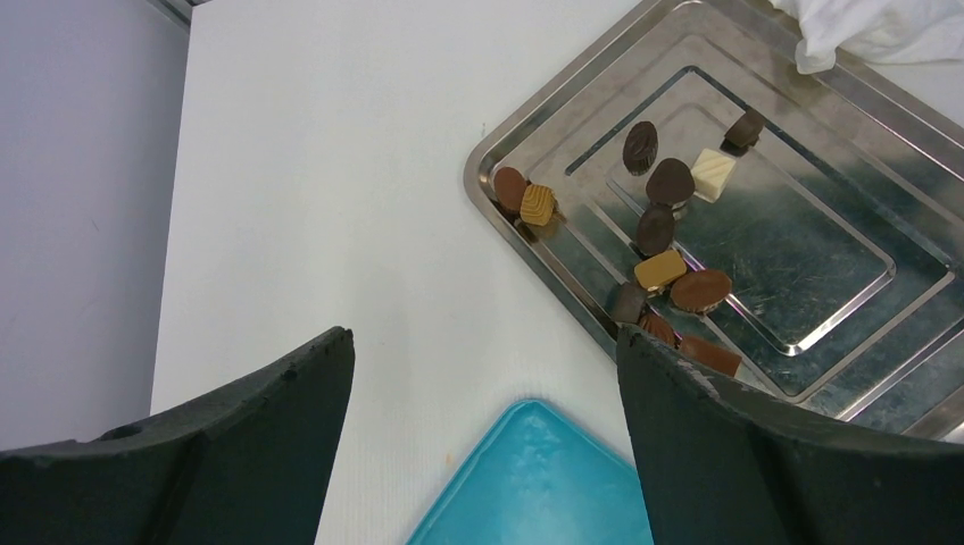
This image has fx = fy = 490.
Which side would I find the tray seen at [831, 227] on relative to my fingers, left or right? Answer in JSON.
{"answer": "right"}
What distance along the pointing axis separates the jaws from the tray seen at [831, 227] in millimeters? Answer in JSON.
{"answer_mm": 143}
